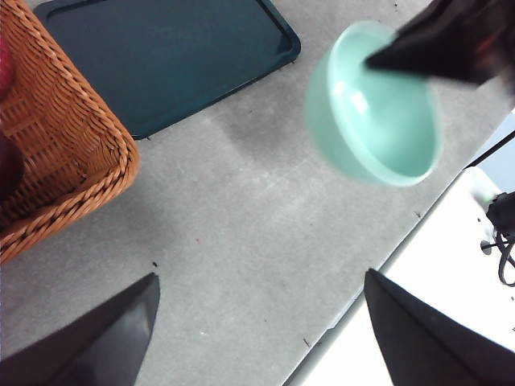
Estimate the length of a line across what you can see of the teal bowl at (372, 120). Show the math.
Actual span ~ 11.6 cm
Edge pixels: (329, 50), (420, 181)
Span in pixels = sqrt((420 - 329)**2 + (181 - 50)**2) = 160 px
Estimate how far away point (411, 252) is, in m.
0.429
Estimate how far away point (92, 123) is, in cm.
28.6
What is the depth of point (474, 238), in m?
0.473
